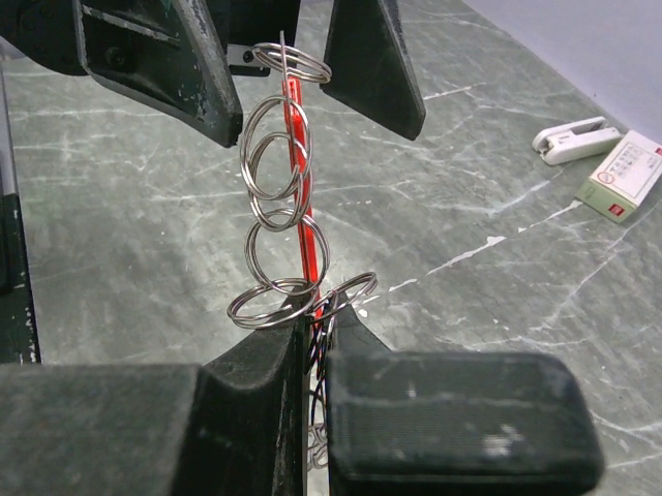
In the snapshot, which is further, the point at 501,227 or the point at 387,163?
the point at 387,163

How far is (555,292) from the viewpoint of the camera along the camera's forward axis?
390mm

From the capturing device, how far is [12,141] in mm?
449

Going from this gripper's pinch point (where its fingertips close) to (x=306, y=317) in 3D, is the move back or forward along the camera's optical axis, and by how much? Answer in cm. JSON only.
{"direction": "back", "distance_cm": 4.0}

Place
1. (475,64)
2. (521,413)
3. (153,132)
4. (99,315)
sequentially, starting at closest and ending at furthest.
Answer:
(521,413) < (99,315) < (153,132) < (475,64)

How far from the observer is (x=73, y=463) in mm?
29

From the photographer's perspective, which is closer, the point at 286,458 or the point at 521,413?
the point at 521,413

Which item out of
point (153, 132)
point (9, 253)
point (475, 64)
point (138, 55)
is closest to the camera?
point (138, 55)

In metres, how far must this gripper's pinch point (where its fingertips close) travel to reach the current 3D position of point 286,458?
0.09

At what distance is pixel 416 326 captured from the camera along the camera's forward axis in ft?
1.18

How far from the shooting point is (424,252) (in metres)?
0.40

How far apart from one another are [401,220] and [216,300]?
0.20 meters

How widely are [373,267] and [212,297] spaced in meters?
0.15

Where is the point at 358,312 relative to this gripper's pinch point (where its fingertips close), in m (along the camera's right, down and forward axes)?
(0.021, 0.043, 0.213)

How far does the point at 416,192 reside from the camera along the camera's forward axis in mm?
448

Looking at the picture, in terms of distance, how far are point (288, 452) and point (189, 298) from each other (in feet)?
1.05

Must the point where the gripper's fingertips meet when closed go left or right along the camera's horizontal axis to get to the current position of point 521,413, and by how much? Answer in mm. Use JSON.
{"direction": "right", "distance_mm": 17}

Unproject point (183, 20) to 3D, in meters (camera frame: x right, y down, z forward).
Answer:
(-0.048, -0.069, 0.124)

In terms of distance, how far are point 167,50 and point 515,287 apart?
357 mm

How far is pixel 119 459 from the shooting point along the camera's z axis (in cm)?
2.9

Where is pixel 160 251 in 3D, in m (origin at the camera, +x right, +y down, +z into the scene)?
(-0.168, 0.006, 0.383)

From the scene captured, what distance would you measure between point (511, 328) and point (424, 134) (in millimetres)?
256

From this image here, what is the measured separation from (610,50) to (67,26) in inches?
24.63

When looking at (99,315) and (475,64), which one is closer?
(99,315)

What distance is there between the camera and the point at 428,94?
54.8cm

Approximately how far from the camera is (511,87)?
1.880 feet

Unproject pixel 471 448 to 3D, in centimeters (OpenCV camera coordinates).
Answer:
(1.0, 1.5, 3.0)
